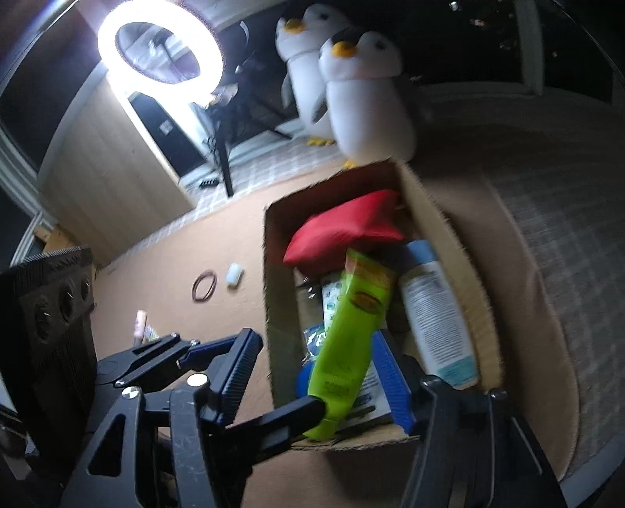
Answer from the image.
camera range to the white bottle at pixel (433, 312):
7.0 inches
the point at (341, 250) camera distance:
8.3 inches
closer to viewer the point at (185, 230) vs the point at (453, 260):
The point at (453, 260)
